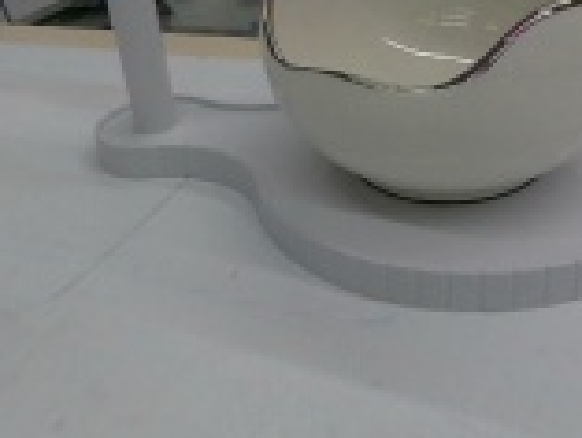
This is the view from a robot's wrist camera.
viewer distance to the spot at pixel (509, 217) - 27.9 cm
farther from camera (the spot at pixel (272, 31) vs the spot at pixel (239, 50)) - The spot at pixel (239, 50)
the spot at pixel (183, 358) depth estimate - 25.4 cm
the spot at pixel (391, 228) distance from lens - 28.0 cm
the spot at pixel (298, 83) or the spot at pixel (87, 64) in front - The spot at pixel (298, 83)
est. distance the spot at pixel (391, 228) to the spot at pixel (509, 217) - 4.0 cm
